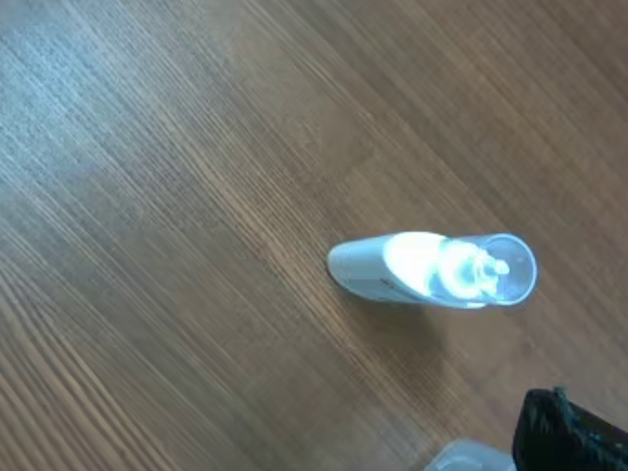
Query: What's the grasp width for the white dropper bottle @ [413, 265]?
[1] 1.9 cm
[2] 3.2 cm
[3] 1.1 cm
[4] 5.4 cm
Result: 2
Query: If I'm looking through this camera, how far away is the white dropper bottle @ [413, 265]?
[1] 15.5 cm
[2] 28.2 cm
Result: 2
